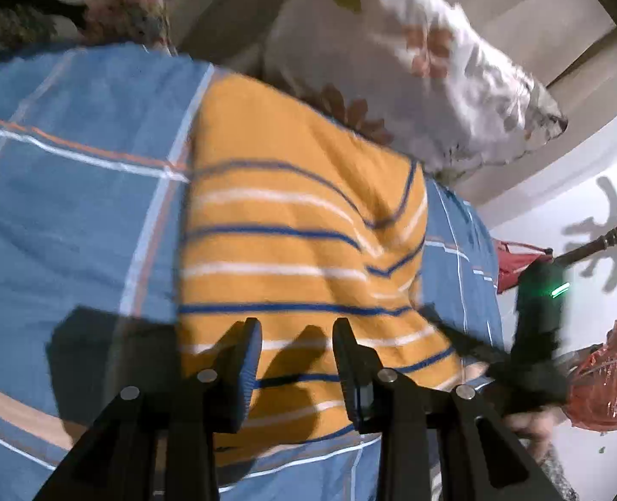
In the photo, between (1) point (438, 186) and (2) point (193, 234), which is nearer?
(2) point (193, 234)

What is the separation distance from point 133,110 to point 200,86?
7.7 centimetres

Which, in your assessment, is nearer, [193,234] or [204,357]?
[204,357]

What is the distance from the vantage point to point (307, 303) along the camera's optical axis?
0.513ft

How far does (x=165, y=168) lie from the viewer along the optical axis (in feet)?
0.561

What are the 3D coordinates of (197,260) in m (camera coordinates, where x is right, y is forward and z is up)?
(-0.064, 0.143, -0.006)

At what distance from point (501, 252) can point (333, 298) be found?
30.79 inches

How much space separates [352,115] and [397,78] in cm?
9.6

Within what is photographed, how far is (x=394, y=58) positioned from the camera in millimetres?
231

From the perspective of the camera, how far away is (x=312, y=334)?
15.1 cm

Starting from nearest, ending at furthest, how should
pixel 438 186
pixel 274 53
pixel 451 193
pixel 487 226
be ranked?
pixel 274 53 → pixel 438 186 → pixel 451 193 → pixel 487 226

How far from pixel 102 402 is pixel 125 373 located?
0.026 metres

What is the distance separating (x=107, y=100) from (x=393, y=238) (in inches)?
11.47

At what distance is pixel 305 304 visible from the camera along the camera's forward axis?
0.510ft

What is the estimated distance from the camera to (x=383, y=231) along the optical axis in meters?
0.214

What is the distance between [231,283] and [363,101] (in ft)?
0.998

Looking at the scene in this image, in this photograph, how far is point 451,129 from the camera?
32.7 cm

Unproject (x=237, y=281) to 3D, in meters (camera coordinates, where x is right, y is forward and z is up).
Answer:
(-0.039, 0.142, -0.017)

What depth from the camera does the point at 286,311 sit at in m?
0.149

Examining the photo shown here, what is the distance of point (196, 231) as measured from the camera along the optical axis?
0.149m

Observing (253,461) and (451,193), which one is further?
(451,193)

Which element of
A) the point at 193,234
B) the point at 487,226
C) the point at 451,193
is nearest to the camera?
the point at 193,234

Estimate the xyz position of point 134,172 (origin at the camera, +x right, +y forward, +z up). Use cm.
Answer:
(-12.9, 15.9, 6.0)
